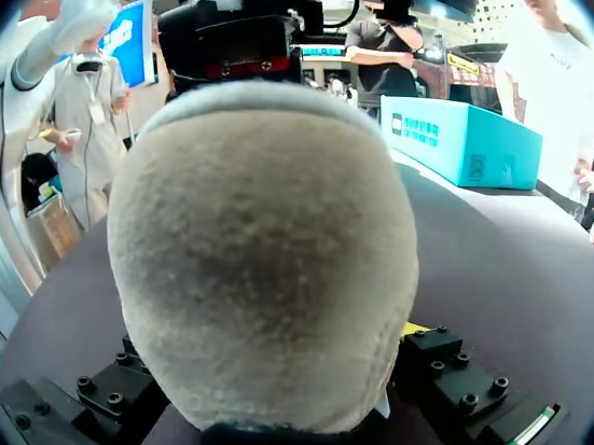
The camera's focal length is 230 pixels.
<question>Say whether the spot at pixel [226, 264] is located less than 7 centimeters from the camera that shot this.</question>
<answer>Yes</answer>
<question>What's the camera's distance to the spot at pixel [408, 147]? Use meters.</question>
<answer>0.462 meters</answer>
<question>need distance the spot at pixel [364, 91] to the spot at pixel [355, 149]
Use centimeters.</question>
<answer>131.5 centimeters</answer>
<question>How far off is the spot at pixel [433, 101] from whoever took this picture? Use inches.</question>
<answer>12.7 inches</answer>
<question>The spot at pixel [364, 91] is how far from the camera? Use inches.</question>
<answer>42.5 inches</answer>
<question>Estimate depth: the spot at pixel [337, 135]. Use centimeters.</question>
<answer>4.3 centimeters</answer>
